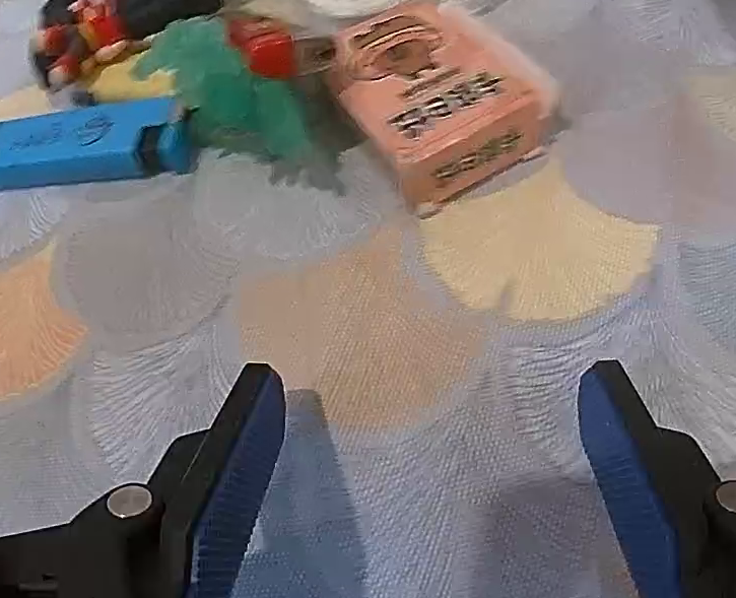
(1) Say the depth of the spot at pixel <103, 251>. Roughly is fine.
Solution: ~0.16 metres
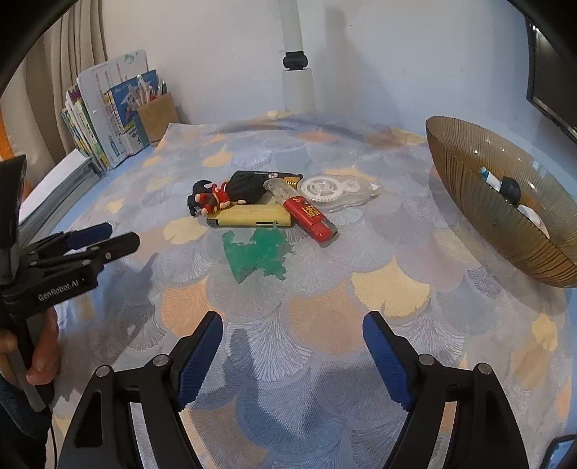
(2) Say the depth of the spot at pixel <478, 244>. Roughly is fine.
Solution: ~0.15 metres
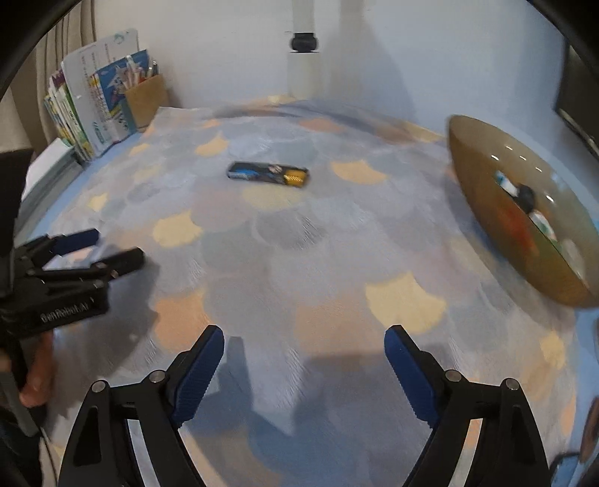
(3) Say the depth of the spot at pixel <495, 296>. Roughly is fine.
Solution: ~0.13 metres
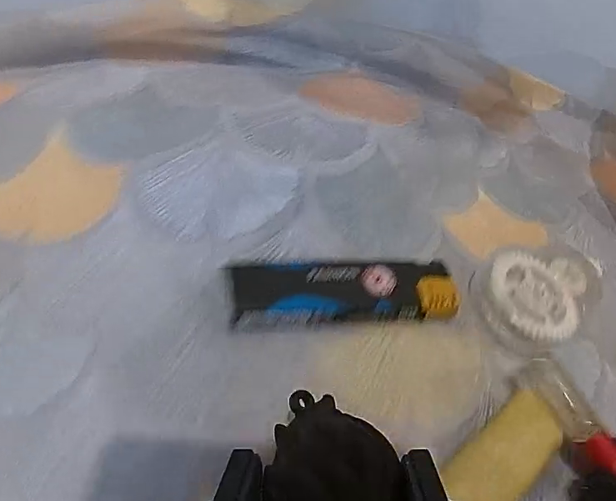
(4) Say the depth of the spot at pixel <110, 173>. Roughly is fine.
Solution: ~0.17 metres
